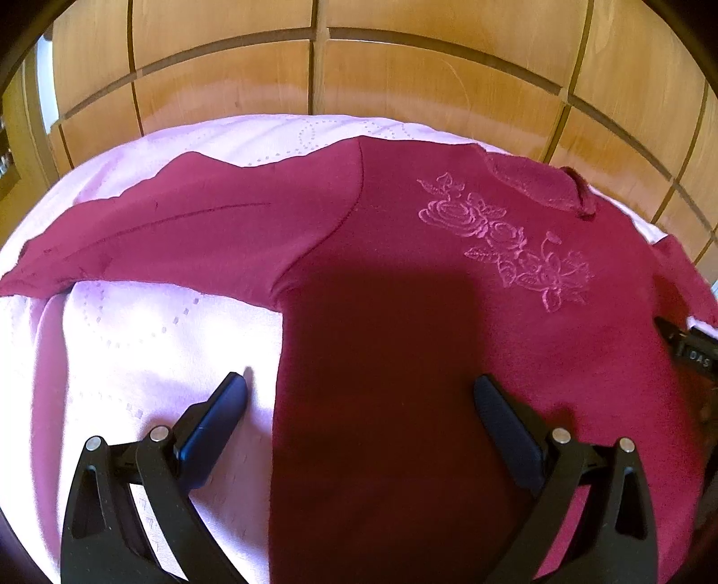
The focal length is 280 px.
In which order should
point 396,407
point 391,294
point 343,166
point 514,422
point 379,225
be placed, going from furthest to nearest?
point 343,166 → point 379,225 → point 391,294 → point 396,407 → point 514,422

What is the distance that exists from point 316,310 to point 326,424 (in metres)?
0.046

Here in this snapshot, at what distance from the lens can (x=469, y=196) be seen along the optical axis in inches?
7.17

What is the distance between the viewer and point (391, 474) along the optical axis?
79 millimetres

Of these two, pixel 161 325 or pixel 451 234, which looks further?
pixel 451 234

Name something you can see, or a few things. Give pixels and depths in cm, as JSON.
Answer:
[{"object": "pink bedspread", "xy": [149, 342], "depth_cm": 10.1}, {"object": "wooden panelled wall", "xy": [314, 86], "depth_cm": 32.2}]

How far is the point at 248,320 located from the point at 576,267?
8.12 inches

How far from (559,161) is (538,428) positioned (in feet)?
1.613

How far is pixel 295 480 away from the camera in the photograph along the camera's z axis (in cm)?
7.5

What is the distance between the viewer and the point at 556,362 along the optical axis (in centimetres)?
10.5

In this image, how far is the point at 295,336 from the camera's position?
0.349ft

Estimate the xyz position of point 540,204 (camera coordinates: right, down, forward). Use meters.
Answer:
(0.158, -0.083, 0.193)

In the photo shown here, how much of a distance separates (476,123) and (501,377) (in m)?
0.404

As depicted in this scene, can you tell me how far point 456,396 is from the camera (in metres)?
0.097

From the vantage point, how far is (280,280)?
0.397ft

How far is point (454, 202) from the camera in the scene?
175 mm

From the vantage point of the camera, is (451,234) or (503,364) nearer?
(503,364)

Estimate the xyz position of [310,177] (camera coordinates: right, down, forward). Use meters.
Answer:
(-0.032, -0.080, 0.167)
